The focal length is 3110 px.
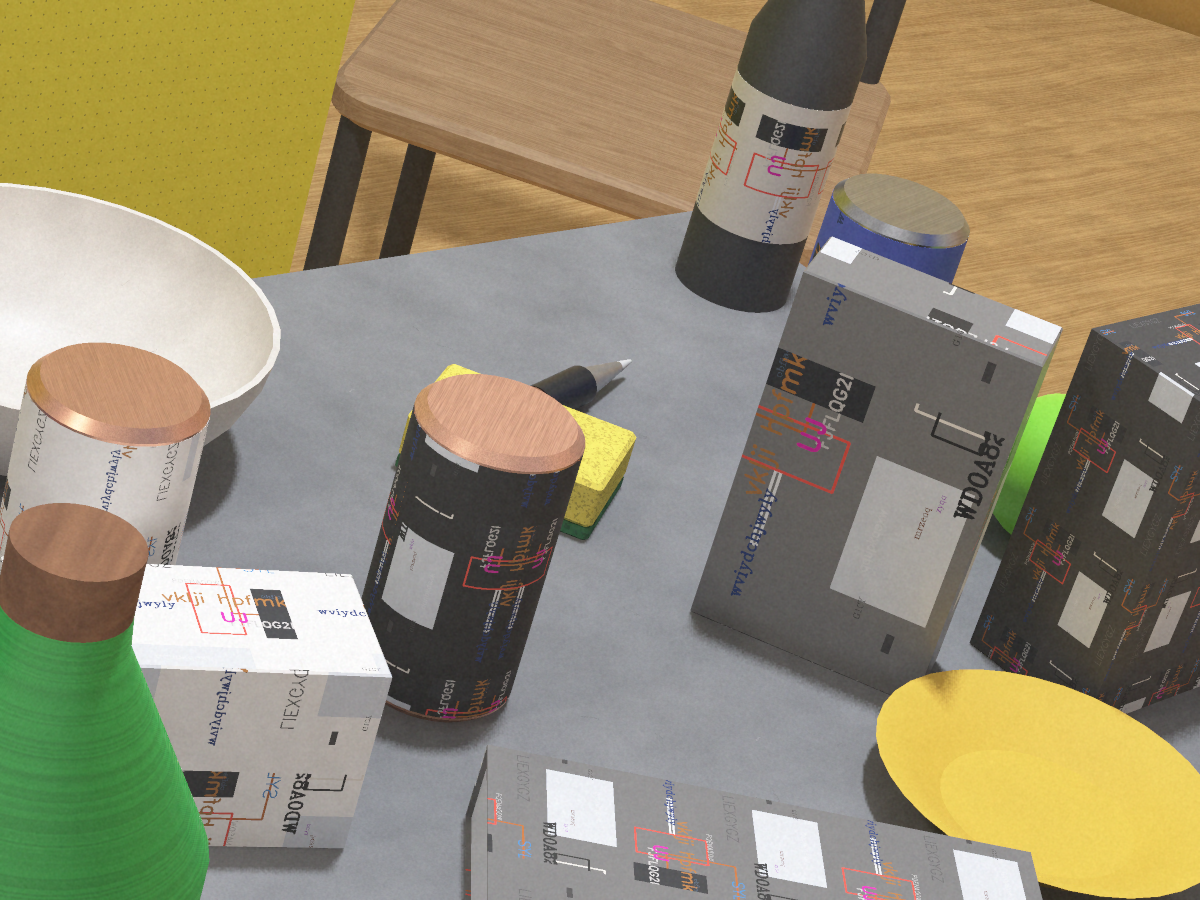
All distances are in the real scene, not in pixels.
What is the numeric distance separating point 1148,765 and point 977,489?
13.8cm

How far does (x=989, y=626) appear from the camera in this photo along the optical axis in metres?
1.34

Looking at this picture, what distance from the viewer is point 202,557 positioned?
1.25 m

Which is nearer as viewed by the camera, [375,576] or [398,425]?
[375,576]

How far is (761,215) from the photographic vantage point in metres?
1.55

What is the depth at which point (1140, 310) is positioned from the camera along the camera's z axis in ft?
12.22

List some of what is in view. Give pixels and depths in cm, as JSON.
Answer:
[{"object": "box", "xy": [873, 466], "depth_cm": 125.6}]

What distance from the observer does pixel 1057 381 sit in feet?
11.47

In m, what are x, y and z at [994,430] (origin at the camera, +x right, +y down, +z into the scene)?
(0.157, -0.008, 1.232)

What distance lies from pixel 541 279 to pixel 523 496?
415 mm

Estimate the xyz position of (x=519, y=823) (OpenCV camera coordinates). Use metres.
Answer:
(-0.028, 0.132, 1.094)

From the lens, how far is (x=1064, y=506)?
4.260 ft

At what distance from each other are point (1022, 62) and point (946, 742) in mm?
3195

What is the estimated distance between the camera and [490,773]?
43.92 inches

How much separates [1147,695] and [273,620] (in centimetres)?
43.4

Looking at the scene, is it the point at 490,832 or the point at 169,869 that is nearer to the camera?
the point at 169,869

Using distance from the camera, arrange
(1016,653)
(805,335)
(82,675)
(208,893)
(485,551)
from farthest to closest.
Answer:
1. (1016,653)
2. (805,335)
3. (485,551)
4. (208,893)
5. (82,675)

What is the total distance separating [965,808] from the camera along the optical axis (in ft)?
4.04
